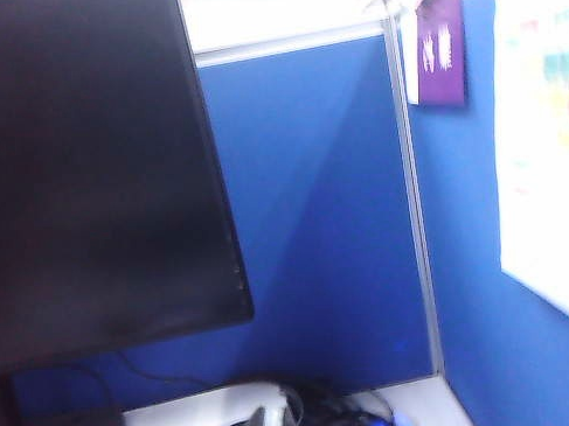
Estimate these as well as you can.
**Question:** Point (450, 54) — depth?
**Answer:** About 16.8 inches.

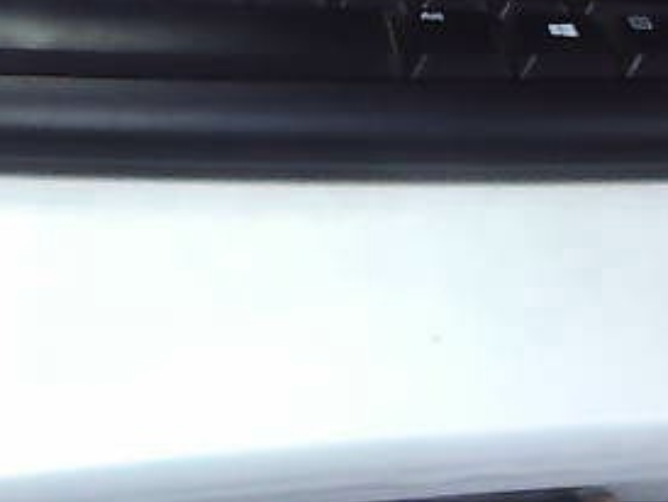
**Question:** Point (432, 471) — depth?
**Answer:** About 7.2 inches.

